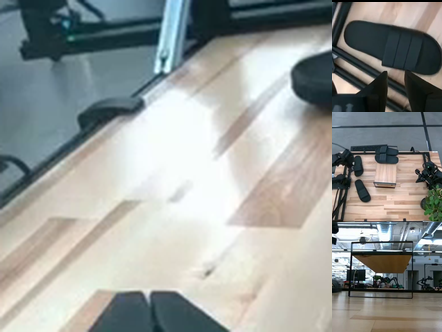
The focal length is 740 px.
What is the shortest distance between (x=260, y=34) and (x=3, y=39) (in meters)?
0.39

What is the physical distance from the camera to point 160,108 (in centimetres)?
67.0

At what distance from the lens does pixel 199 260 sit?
0.41m

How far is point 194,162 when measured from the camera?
1.773ft

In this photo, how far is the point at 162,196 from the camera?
0.50 m

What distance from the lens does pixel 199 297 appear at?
0.38 m

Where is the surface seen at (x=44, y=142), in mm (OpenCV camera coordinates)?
(-110, -21, 655)

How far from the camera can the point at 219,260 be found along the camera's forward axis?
40.7 centimetres

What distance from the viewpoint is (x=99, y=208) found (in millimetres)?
501

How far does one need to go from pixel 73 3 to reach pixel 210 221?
1.965 ft

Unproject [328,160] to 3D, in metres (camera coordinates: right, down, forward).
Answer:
(0.103, -0.003, 0.495)

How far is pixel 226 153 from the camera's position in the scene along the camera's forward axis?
0.54 metres

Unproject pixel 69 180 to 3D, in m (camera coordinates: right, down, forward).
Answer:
(-0.075, 0.011, 0.561)

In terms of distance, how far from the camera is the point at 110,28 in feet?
3.15
